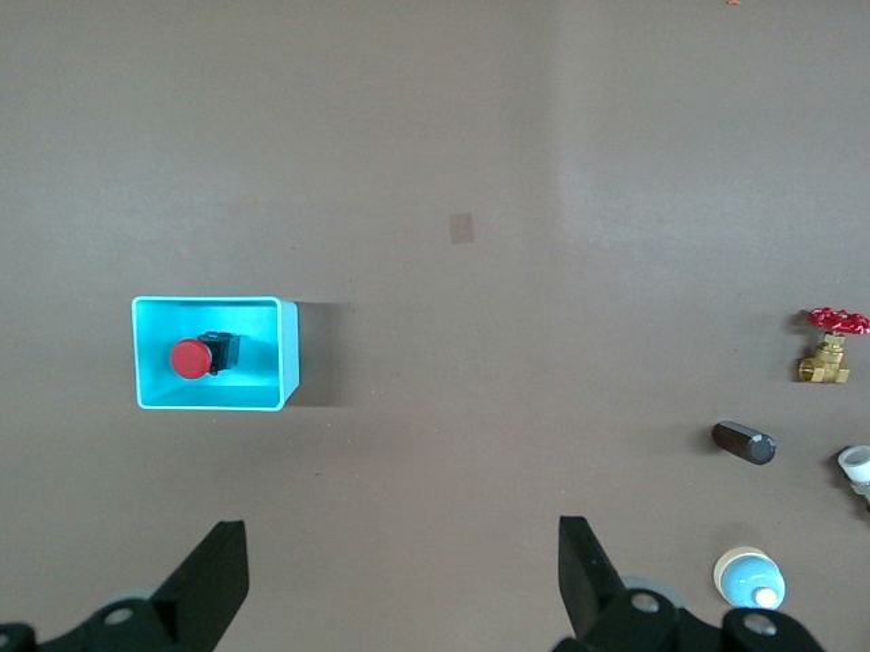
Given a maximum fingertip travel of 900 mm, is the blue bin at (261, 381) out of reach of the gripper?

no

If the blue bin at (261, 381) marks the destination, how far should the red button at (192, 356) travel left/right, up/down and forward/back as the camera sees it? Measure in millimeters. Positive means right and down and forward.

[+39, +30, +78]

